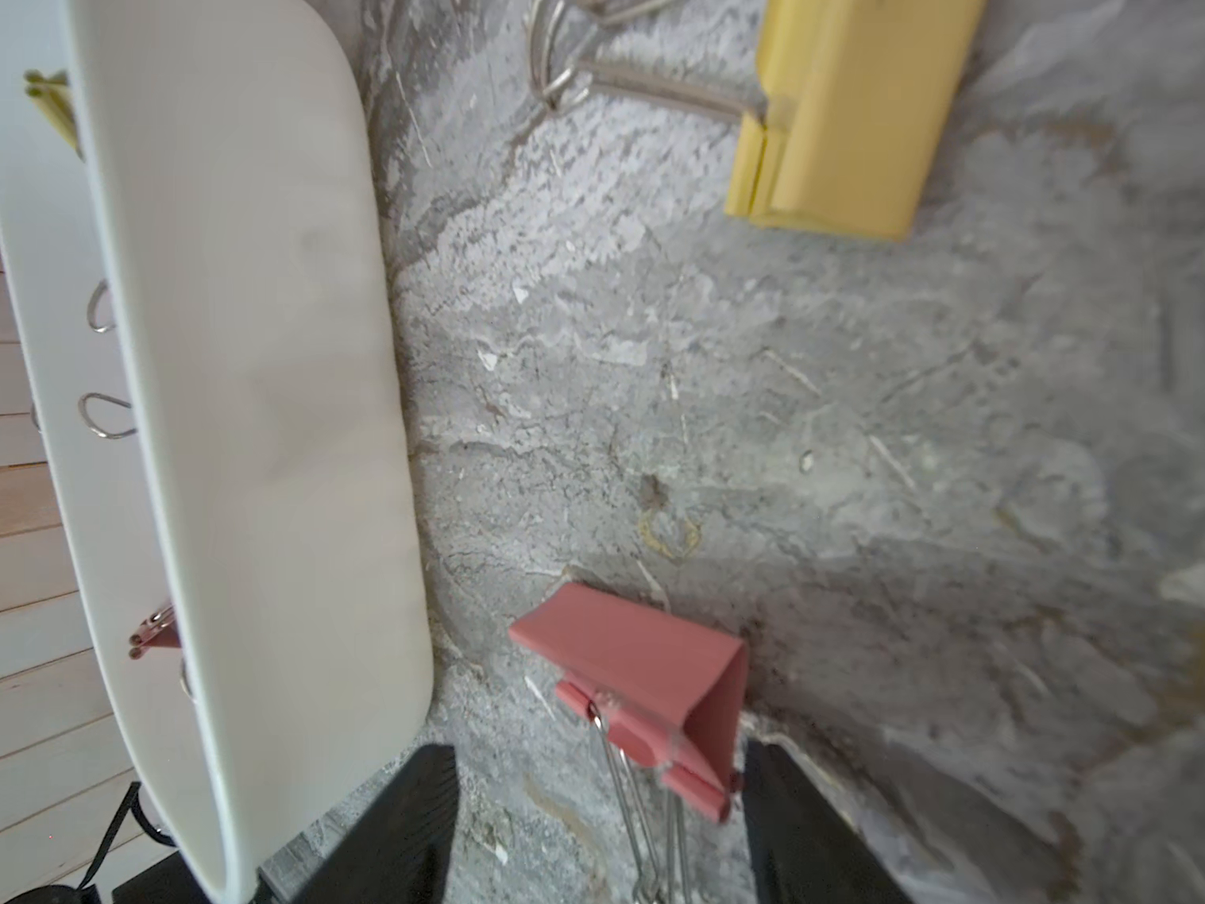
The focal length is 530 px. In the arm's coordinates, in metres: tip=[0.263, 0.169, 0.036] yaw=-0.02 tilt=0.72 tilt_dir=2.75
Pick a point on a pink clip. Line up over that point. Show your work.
Pink clip: pixel (638, 683)
Where the gripper would land: (689, 692)
Error right in the image ≈ 0.002 m
Error up in the image ≈ 0.014 m
Image right, in the arm's axes = (cos(yaw), sin(yaw)) = (cos(-0.02), sin(-0.02)) = (1.000, -0.020)
Image up, in the arm's axes = (-sin(yaw), cos(yaw)) = (0.020, 1.000)
Move = error right × image right + error up × image up = 0.002 × (1.000, -0.020) + 0.014 × (0.020, 1.000) = (0.002, 0.014) m
New position = tip + move = (0.263, 0.169) + (0.002, 0.014) = (0.265, 0.183) m
Length of the move = √(0.002² + 0.014²) = 0.014 m
Lined up before the move (within 0.02 m)? 0.014 < 0.02, so yes
